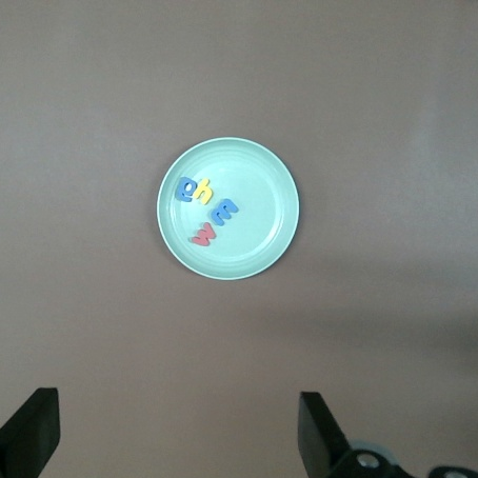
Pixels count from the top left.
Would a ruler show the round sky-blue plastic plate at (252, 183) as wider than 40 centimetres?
no

